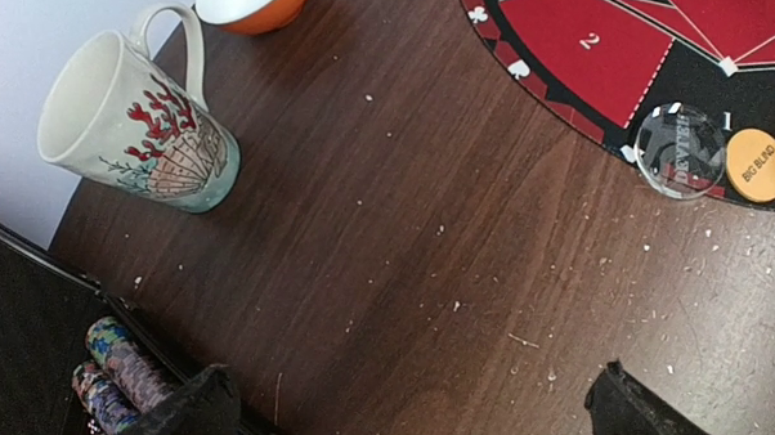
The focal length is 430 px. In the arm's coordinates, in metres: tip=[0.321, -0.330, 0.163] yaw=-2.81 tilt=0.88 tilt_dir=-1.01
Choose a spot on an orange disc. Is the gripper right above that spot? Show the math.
Orange disc: at (756, 157)
Where the gripper would land: (486, 370)
Offset right in the picture ~ 0.186 m
Offset up in the picture ~ 0.107 m
Picture right, in the arm's axes = (cos(yaw), sin(yaw)) = (cos(-2.81), sin(-2.81)) = (-0.946, -0.326)
Picture up, in the arm's axes = (-sin(yaw), cos(yaw)) = (0.326, -0.946)
Move = offset right * picture right + offset up * picture up = 0.186 * (-0.946, -0.326) + 0.107 * (0.326, -0.946) = (-0.141, -0.162) m
New position = tip + move = (0.321, -0.330) + (-0.141, -0.162) = (0.180, -0.492) m
Length of the move = sqrt((-0.141)**2 + (-0.162)**2) = 0.215 m
Lined up (within 0.02 m)? 0.215 >= 0.02, so no
